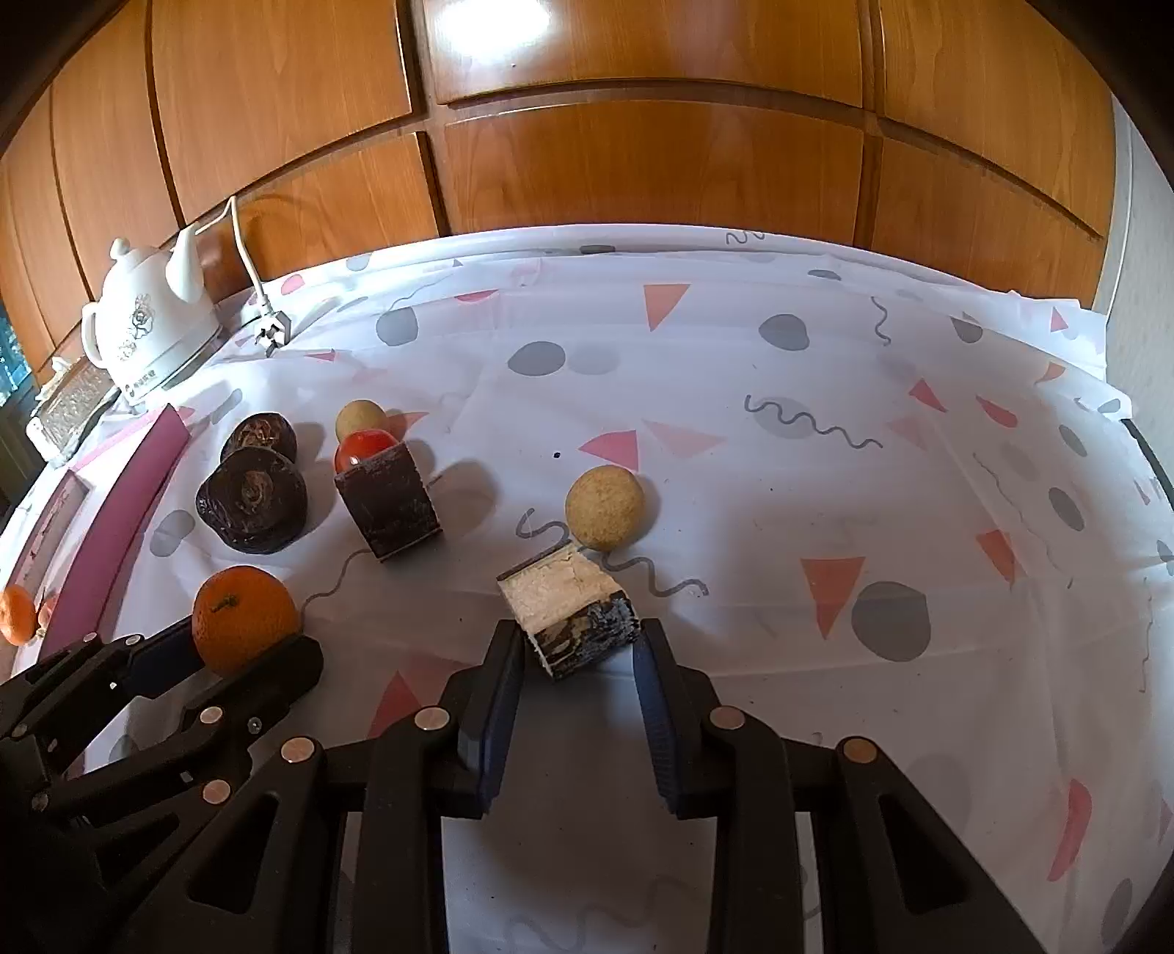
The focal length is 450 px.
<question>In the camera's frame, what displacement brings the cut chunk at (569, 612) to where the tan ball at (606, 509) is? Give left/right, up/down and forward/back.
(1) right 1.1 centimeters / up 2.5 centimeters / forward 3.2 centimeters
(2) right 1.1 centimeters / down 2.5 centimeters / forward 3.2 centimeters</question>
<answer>1</answer>
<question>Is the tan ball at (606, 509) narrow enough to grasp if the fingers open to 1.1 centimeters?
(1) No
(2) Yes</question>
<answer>1</answer>
